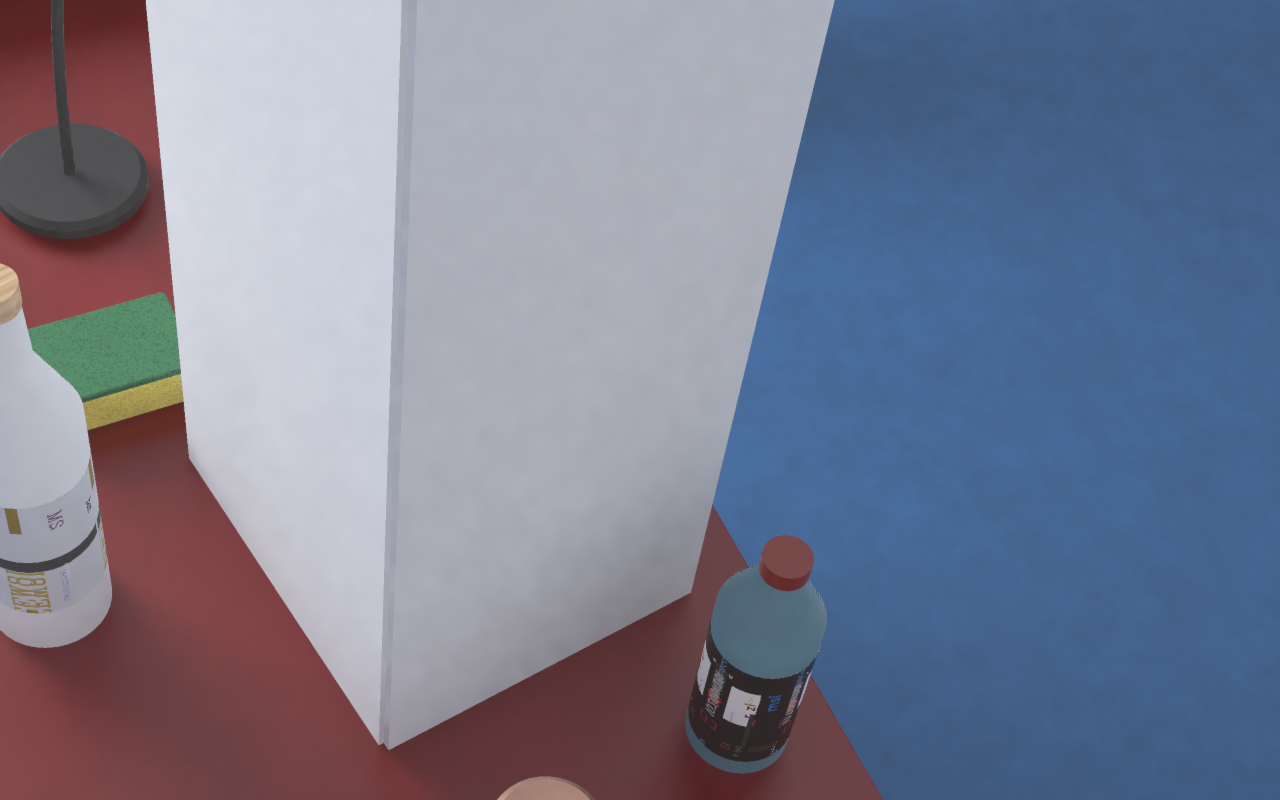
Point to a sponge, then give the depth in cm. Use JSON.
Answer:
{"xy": [116, 358], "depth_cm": 138.2}

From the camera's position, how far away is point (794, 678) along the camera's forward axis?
119.7 cm

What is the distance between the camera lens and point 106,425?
1.391 m

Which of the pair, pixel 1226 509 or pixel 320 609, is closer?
pixel 320 609

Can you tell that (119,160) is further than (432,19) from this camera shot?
Yes

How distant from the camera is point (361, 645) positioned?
3.958 feet

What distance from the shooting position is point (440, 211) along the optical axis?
902 mm

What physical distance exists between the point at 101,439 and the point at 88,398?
0.036 meters

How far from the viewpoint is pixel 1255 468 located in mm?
2642

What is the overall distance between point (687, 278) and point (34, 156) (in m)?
0.669

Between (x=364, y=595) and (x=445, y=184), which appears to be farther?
(x=364, y=595)

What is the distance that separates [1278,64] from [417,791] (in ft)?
7.768

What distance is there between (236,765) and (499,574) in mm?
215

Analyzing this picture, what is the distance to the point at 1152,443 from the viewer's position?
2.648 m

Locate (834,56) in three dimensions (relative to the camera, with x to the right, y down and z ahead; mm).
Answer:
(295, -521, 3062)

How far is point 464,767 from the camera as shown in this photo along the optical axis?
1.258 meters

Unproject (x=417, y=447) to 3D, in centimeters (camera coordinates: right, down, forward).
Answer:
(-11.3, 2.4, 103.0)

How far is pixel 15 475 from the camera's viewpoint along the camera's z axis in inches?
44.78
